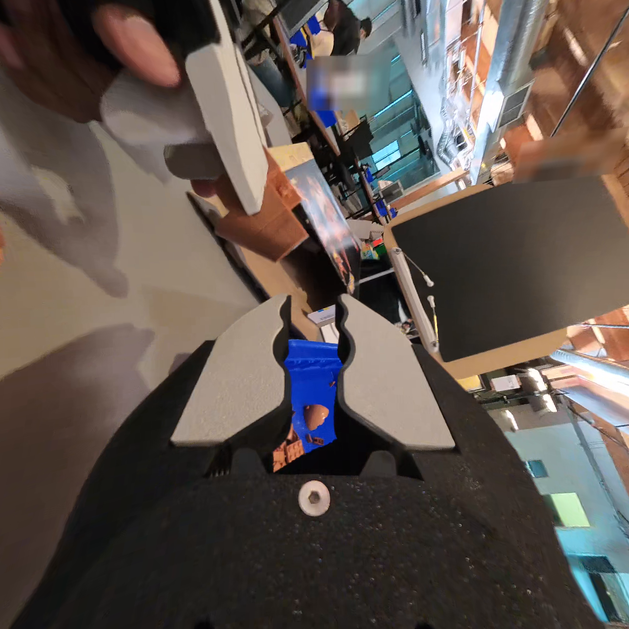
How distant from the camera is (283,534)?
1.78 inches

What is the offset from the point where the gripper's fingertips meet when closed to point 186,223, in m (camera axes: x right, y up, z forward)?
(-0.132, 0.086, 0.130)

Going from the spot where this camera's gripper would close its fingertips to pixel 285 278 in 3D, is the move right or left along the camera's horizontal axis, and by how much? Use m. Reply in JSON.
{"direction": "left", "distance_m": 0.044}

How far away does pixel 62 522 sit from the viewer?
129mm

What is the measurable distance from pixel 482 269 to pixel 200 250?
48.8cm

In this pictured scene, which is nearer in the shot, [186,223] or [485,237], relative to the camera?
[186,223]

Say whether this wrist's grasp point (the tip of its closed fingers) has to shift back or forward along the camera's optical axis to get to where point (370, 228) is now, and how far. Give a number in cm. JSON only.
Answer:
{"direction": "forward", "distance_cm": 409.6}

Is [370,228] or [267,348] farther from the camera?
[370,228]

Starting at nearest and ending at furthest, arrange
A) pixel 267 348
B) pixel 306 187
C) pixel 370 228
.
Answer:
pixel 267 348 → pixel 306 187 → pixel 370 228

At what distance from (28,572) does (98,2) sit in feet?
0.724

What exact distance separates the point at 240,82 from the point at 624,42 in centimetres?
429.9

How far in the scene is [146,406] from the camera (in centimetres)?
7.0

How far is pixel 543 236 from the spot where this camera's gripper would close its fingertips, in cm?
57.1

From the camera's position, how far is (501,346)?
47.5 cm

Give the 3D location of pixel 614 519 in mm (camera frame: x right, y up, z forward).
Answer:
(5112, -3496, 4503)

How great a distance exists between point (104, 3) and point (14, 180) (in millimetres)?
140

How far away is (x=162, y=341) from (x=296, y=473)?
0.171m

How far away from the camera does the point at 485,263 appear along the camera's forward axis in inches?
19.55

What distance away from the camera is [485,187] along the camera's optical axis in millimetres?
508

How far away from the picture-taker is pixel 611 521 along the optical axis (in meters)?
4.515

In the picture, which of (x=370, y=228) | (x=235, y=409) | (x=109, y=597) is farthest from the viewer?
(x=370, y=228)

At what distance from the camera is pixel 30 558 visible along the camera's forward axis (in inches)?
4.61

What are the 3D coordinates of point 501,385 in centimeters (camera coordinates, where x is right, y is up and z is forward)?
(234.7, -88.9, 330.8)

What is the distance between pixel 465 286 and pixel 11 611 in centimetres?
59.0

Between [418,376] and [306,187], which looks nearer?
[418,376]

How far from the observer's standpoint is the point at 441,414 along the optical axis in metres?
0.071

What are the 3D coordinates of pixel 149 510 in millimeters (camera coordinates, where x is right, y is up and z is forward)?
(-32, -37, 51)
